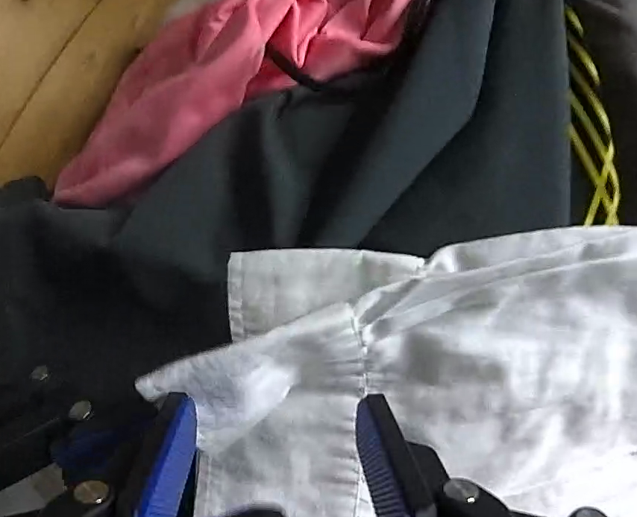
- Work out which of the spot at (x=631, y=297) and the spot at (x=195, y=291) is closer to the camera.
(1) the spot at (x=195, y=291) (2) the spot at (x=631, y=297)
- 2
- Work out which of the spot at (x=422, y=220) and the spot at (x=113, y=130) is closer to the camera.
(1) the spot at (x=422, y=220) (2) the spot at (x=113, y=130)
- 1
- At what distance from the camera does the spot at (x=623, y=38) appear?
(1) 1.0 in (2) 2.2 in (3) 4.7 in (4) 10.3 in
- 3
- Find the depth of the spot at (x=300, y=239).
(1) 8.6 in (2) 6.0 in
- 2
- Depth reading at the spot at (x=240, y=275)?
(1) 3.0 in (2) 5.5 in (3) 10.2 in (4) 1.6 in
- 2
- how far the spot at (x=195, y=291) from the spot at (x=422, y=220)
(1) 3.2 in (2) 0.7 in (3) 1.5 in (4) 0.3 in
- 1
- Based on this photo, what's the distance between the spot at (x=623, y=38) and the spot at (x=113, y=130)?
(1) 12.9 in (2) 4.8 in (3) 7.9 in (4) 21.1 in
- 3
